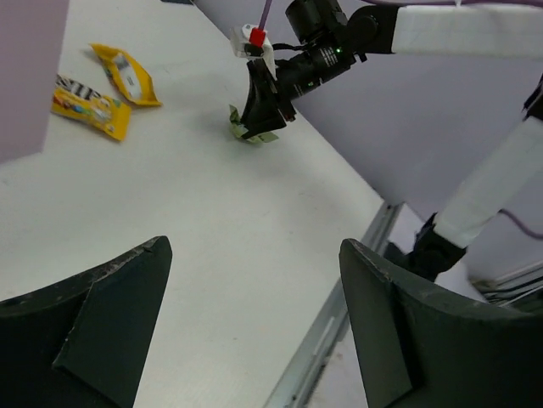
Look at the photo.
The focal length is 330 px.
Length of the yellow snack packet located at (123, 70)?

approximately 5in

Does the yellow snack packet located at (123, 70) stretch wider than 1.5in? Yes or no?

yes

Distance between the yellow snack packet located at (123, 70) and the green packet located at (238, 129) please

approximately 8in

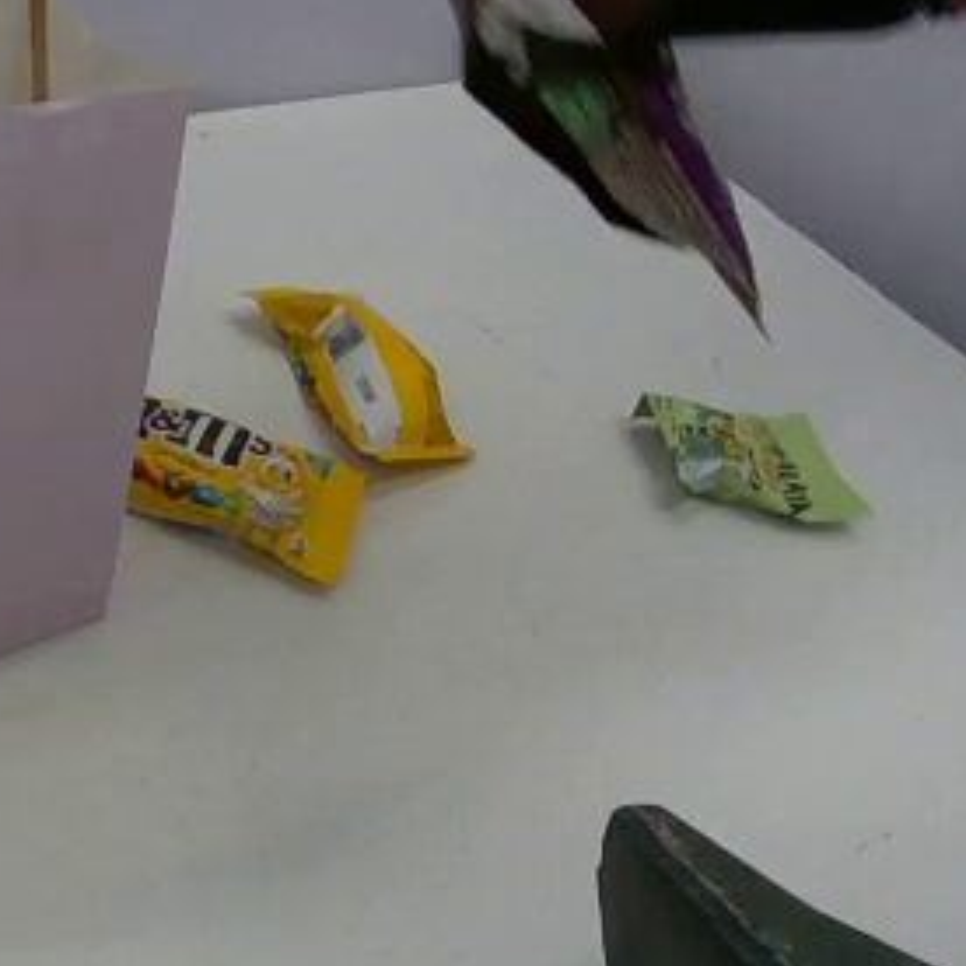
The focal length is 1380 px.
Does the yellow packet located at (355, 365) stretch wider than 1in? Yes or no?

yes

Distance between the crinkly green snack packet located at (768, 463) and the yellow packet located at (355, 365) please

approximately 8in

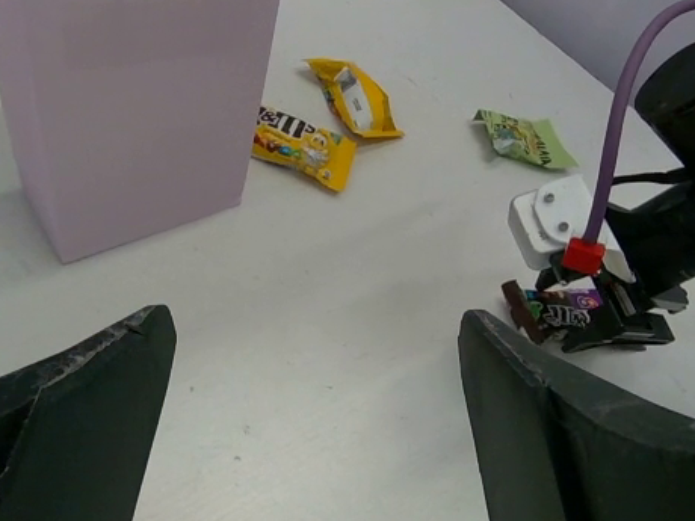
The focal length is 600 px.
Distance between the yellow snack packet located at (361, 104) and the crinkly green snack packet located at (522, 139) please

approximately 7in

